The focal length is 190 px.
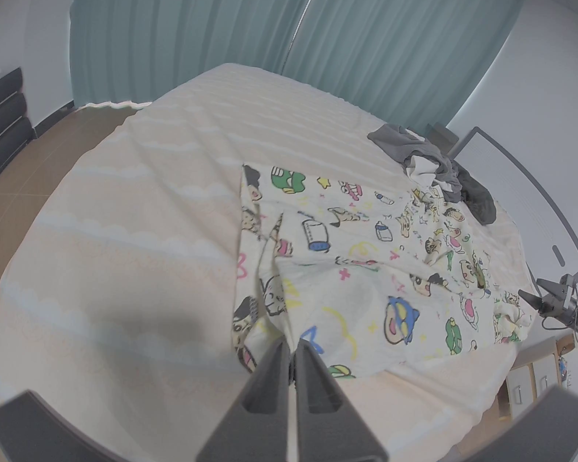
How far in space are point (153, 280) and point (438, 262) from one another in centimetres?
33.6

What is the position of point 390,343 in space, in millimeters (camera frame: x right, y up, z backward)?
(65, -72, -100)

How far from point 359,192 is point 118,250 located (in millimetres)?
303

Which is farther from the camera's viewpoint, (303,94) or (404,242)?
(303,94)

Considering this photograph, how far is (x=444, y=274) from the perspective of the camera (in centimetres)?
19.3

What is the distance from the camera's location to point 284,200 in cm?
21.1

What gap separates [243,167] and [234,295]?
154 mm

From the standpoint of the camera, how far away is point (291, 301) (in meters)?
0.10

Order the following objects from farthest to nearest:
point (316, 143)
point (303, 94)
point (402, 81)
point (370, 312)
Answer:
point (402, 81) > point (303, 94) > point (316, 143) > point (370, 312)

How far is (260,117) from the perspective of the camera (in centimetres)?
36.3

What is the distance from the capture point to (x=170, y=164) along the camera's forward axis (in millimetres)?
192

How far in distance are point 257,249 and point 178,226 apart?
71 millimetres

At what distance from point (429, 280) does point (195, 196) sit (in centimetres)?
25.7

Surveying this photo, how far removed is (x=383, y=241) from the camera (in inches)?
8.39

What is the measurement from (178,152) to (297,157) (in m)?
0.17

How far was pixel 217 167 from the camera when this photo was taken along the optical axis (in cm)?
21.2

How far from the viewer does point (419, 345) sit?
112 mm

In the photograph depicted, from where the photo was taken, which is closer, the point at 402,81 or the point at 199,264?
the point at 199,264

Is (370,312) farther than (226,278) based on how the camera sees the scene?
No

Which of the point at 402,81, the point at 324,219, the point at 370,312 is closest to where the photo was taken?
the point at 370,312

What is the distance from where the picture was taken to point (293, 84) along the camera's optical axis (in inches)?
31.28

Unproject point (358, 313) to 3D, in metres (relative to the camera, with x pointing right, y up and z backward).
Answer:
(0.040, -0.048, -0.100)

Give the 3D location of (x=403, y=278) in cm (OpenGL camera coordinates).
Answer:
(10.6, -4.3, -15.5)
